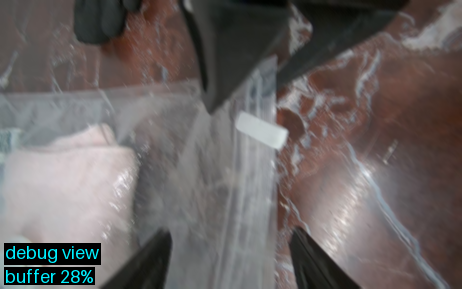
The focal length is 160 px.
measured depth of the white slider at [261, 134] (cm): 14.5
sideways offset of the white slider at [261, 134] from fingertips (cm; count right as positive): 2.8
